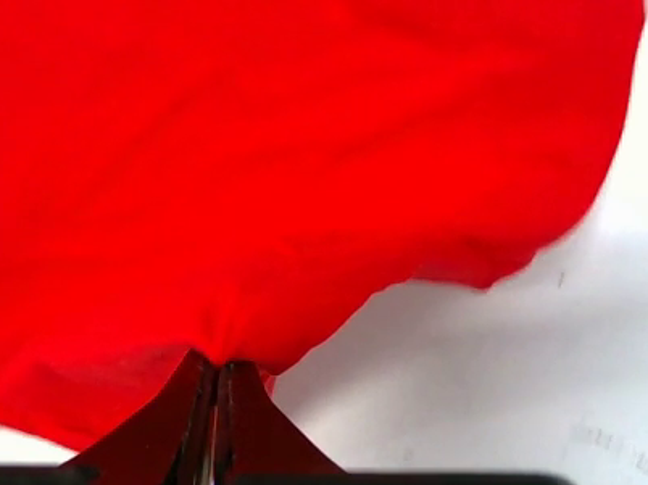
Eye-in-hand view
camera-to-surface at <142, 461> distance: 7.6cm
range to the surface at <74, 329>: 24.8cm
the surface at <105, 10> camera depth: 24.5cm
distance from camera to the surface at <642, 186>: 24.9cm
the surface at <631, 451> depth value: 26.2cm
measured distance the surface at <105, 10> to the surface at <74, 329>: 12.8cm
